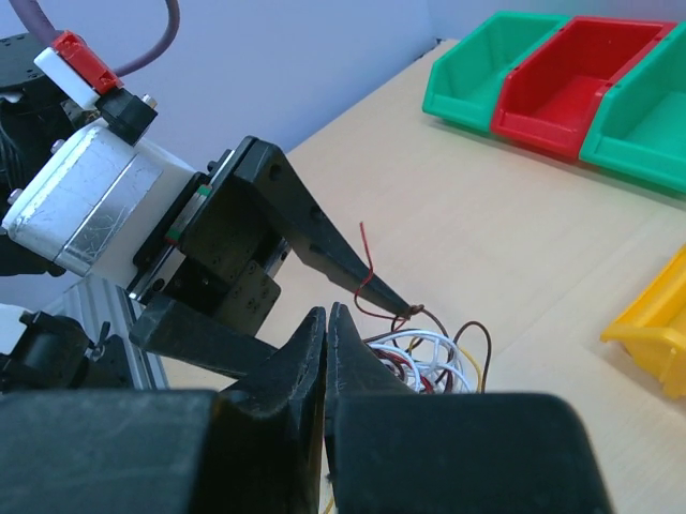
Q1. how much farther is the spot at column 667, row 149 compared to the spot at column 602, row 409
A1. ~12.8 cm.

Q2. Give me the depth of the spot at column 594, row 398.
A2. ~33.1 cm.

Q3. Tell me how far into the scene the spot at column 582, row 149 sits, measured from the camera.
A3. ~44.8 cm.

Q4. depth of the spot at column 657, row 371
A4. ~31.1 cm.

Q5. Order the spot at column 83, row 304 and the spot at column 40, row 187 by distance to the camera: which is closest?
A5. The spot at column 40, row 187.

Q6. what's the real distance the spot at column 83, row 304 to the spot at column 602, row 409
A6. ~70.7 cm.

